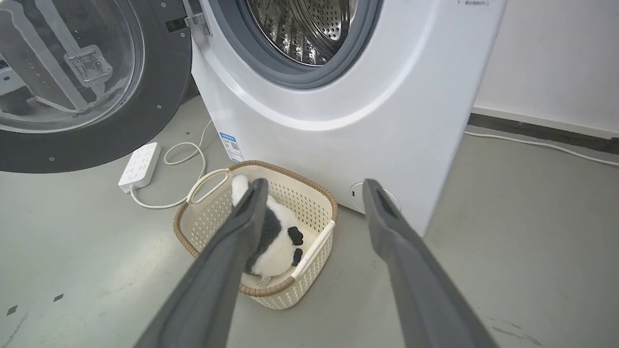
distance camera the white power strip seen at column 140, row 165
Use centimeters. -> approximately 85.2 centimeters
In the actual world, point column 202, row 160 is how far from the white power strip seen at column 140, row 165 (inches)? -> approximately 8.8 inches
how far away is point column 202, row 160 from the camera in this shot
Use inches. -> approximately 34.0 inches
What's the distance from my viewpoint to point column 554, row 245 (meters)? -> approximately 0.484 meters
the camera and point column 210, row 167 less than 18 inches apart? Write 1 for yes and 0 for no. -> 0
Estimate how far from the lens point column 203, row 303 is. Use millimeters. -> approximately 62 millimeters
